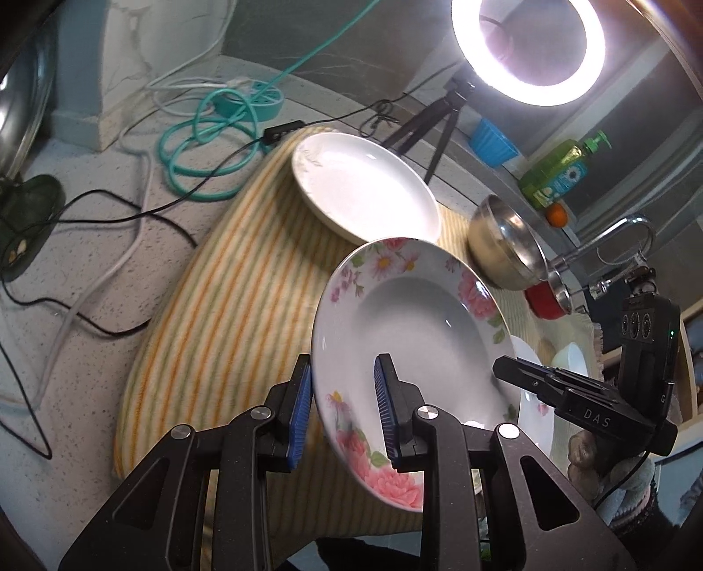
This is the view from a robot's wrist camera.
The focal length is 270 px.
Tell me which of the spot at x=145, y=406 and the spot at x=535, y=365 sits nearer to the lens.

The spot at x=145, y=406.

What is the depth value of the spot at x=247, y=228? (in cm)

20.8 centimeters.

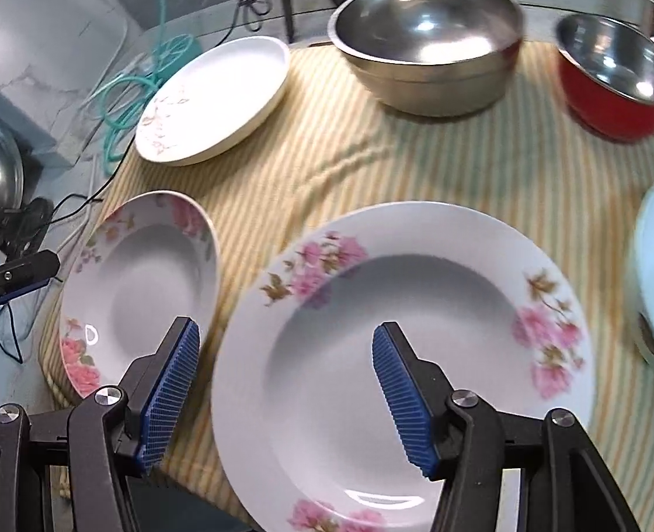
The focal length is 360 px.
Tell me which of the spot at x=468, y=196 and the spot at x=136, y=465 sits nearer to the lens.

The spot at x=136, y=465.

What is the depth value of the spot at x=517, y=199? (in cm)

20.3 centimeters.

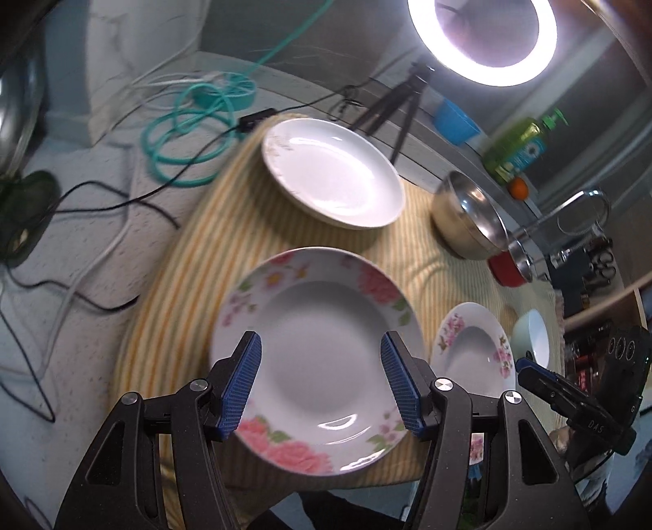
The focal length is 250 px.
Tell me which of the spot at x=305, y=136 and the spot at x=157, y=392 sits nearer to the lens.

The spot at x=157, y=392.

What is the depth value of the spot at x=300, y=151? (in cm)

28.7 centimeters.

